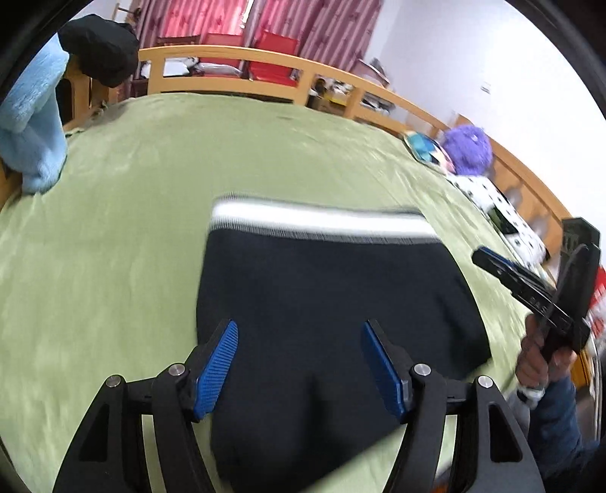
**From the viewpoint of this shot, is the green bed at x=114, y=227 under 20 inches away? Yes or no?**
yes

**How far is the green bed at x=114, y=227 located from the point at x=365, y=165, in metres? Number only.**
0.669

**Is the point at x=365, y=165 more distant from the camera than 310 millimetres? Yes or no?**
yes

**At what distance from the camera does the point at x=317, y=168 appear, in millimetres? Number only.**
539

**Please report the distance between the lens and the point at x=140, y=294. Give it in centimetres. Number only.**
21.7

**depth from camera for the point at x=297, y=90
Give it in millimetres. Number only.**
854

